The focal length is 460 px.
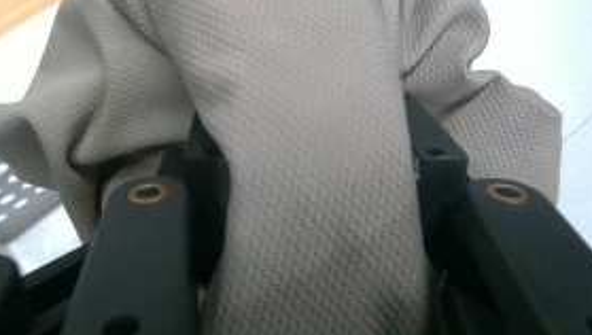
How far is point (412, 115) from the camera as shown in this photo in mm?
101

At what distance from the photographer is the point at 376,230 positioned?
8.1 cm

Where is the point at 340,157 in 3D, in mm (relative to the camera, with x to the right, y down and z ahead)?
(8, -2, 83)

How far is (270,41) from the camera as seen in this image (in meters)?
0.089

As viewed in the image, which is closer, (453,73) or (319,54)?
(319,54)

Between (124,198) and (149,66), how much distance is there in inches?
1.45

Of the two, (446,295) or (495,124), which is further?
(495,124)

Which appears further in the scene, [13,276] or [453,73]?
[453,73]

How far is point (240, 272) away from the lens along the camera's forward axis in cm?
7.9

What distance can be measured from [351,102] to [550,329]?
0.049 meters

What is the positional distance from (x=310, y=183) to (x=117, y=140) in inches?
1.94

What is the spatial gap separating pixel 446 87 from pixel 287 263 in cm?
6.4

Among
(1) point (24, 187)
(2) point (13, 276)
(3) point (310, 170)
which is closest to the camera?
(2) point (13, 276)

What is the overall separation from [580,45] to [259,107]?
35.3cm

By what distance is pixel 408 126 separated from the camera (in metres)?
0.097

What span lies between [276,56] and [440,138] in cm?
3.6

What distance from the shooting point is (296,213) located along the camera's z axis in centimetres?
8.1

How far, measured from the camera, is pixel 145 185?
0.266 ft

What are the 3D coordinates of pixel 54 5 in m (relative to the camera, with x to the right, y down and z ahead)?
(-0.185, -0.124, 0.338)

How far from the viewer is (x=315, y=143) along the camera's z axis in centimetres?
8.4

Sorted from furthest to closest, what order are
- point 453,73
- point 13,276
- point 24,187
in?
point 24,187
point 453,73
point 13,276

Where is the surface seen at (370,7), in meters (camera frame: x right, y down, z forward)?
(0.015, -0.033, 0.094)

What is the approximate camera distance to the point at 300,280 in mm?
78
